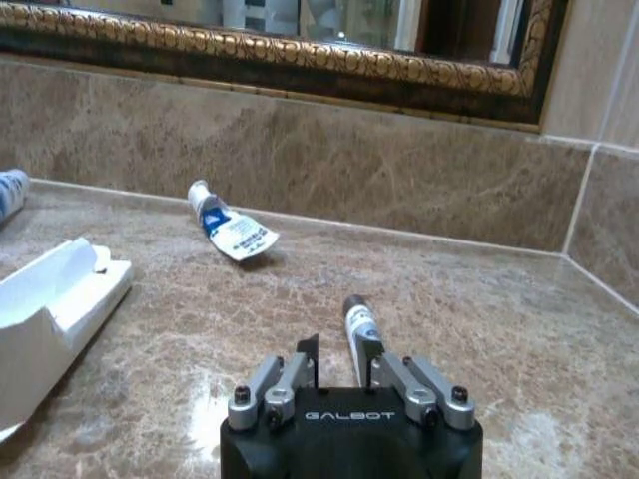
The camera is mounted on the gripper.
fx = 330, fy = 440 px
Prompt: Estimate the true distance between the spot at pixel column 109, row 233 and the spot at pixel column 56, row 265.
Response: 12.8 cm

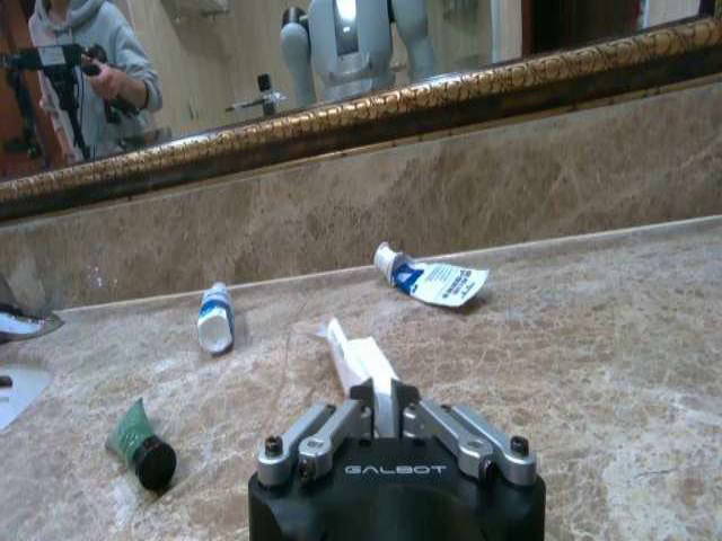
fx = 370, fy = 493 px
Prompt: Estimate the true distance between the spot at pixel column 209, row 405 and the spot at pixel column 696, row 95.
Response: 60.4 cm

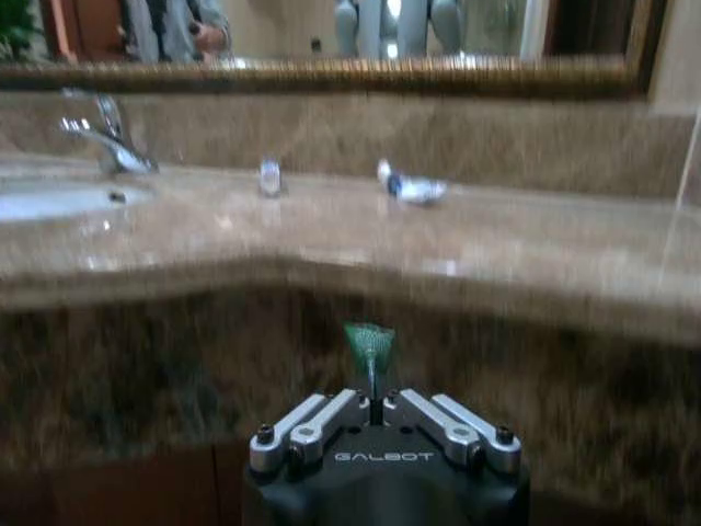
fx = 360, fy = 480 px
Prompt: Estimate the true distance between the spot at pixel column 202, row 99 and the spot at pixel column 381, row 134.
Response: 41.4 cm

